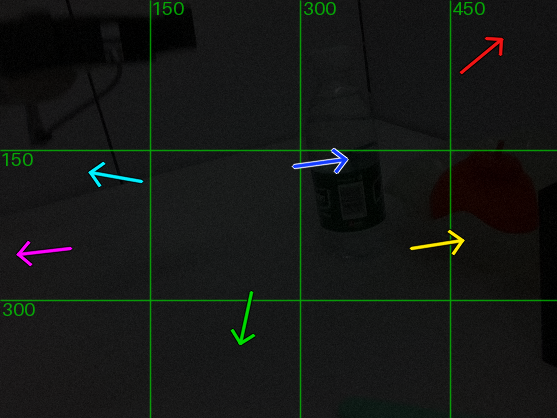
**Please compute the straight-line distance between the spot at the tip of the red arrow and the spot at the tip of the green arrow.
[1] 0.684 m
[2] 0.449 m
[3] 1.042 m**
2

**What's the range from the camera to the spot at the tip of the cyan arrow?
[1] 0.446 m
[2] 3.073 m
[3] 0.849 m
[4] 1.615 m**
3

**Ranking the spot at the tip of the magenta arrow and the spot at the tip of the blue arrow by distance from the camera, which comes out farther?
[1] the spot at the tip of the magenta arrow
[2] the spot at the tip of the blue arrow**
1

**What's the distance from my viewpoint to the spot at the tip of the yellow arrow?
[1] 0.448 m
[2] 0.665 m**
1

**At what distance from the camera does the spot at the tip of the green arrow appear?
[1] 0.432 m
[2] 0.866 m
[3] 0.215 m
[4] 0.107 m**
1

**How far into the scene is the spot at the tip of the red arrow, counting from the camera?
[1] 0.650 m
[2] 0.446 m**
1

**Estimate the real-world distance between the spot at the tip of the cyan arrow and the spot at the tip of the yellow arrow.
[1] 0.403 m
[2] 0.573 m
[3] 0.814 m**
2

